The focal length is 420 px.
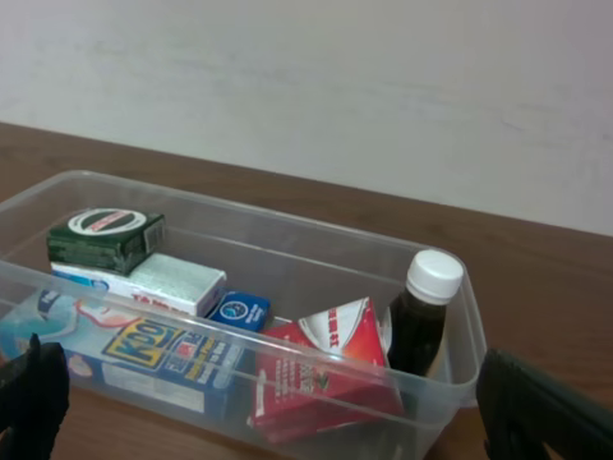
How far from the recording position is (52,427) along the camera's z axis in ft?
0.28

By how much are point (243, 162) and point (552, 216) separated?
44.8 cm

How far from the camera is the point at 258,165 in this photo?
2.047 ft

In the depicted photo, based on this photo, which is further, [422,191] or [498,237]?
[422,191]

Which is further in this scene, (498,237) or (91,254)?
(498,237)

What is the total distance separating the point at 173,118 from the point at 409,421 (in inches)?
21.15

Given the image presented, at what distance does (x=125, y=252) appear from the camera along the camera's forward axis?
283 mm

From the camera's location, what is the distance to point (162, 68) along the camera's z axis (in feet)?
1.89

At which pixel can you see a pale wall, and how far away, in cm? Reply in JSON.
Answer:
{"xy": [378, 77], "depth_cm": 54.4}

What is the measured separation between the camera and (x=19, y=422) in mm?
76

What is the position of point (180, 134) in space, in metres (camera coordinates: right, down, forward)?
(-0.193, -0.145, 0.619)

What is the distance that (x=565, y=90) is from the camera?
0.53 metres

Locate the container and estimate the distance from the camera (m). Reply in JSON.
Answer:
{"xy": [252, 217], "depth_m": 0.312}

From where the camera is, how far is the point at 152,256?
313mm

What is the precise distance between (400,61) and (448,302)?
0.38 m

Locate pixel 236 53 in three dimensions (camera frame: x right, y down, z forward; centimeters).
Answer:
(-9.5, -23.9, 55.1)

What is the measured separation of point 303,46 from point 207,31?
0.431 feet

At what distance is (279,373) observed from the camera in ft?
0.70

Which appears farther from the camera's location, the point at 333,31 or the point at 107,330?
the point at 333,31
